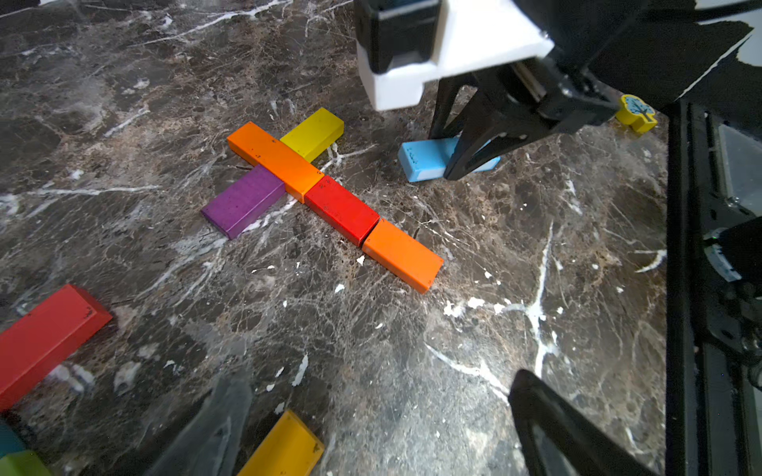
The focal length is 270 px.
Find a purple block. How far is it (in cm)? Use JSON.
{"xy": [243, 201], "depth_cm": 21.2}
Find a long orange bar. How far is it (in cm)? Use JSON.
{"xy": [274, 159], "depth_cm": 23.5}
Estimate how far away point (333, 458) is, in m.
0.160
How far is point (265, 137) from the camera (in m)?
0.244
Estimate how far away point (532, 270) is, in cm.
24.3
